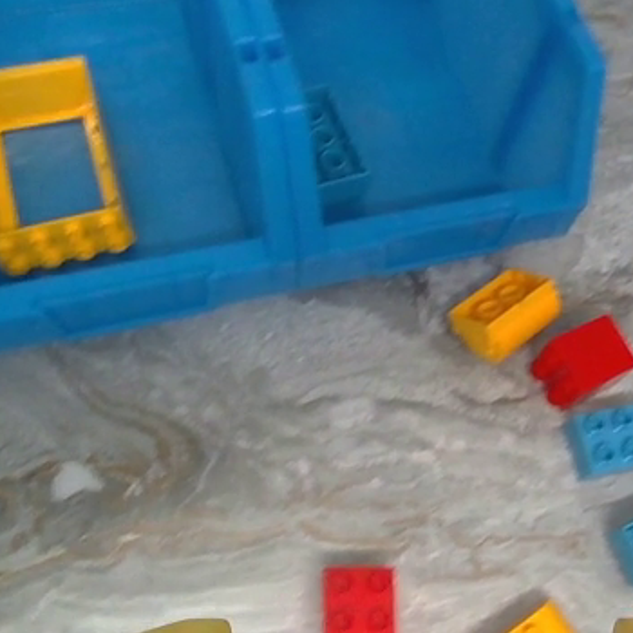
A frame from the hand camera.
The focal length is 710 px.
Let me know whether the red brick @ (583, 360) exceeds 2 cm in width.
yes
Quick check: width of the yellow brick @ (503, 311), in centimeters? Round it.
6 cm
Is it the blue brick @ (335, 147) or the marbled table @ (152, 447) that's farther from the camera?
the blue brick
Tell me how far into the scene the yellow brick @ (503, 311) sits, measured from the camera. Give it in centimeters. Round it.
36 cm
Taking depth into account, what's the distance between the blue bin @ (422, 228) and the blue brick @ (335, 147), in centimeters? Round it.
9 cm
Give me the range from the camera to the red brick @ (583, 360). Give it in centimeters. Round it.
36 cm
